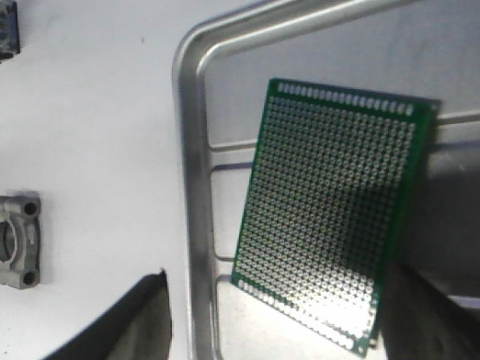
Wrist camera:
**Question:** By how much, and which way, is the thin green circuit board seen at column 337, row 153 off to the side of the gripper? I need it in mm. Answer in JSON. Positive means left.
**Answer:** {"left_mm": -20}

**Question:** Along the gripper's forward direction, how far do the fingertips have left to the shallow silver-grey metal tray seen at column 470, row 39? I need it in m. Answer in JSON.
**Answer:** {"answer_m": 0.034}

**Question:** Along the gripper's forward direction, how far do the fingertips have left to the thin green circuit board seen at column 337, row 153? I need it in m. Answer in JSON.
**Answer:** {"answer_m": 0.045}

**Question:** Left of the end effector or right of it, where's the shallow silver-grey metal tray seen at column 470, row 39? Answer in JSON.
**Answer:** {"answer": "right"}

